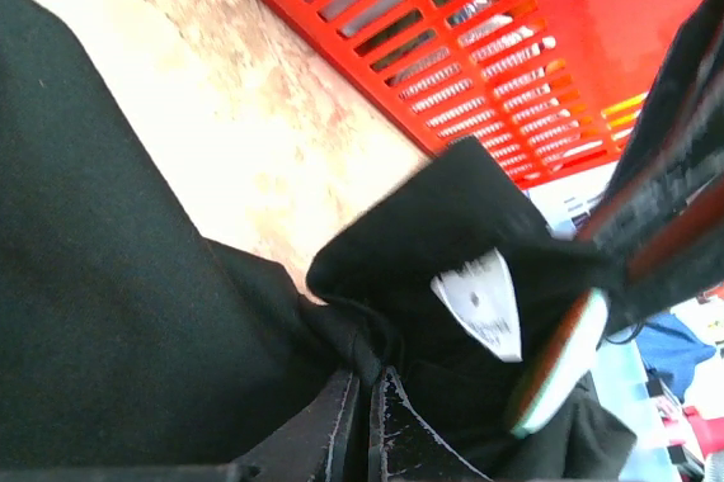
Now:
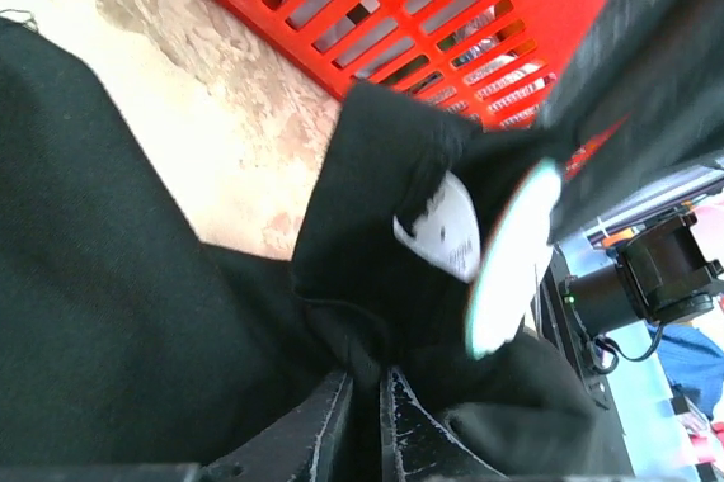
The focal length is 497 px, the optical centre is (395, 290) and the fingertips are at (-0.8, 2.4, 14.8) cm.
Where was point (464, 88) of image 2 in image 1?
[458, 50]
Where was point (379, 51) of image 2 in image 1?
[369, 3]
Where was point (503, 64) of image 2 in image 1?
[500, 25]
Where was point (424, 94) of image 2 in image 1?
[415, 55]
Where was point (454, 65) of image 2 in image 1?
[448, 23]
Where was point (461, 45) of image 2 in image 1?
[456, 1]
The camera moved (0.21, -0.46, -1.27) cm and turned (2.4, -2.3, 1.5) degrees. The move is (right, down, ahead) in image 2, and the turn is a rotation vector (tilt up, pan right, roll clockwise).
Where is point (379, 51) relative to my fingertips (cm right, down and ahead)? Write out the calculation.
Same point in image 1: (369, 3)
Lens distortion: small
Corrected for the turn = (369, 3) rotated by (-2.4, 2.3, -1.5) degrees = (382, 31)
Shift in y = 31 - 51 = -20 px
Pixels from centre = 31 - 290 = -259 px
Depth = (focal length × move down - pixels from centre × move ahead) / shift = (497 × (-0.46) - (-259) × (-1.27)) / (-20) = (-228.62 - 328.93) / (-20) = -557.55 / (-20) = 27.9 cm
Right of the camera ≈ -0.9 cm
Down from the camera ≈ -13.6 cm
Offset = (right, down, depth) - fingertips = (-0.9, -13.6, 27.9) - (-0.8, 2.4, 14.8) = (-0.1, -16.0, 13.1) cm
Between the fingers? no
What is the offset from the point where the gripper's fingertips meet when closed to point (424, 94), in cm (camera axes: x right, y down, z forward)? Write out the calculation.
Same point in image 1: (415, 55)
Lens distortion: small, but the shift is too small to rely on once the turn is undone
Depth by eye ≈ 29.9 cm
Right of the camera = (x - centre x) × depth / focal length = (424 - 395) × 29.9 / 497 = 1.7 cm
Down from the camera = (y - centre y) × depth / focal length = (94 - 290) × 29.9 / 497 = -11.8 cm
Offset = (right, down, depth) - fingertips = (1.7, -11.8, 29.9) - (-0.8, 2.4, 14.8) = (2.5, -14.2, 15.1) cm
Between the fingers? no
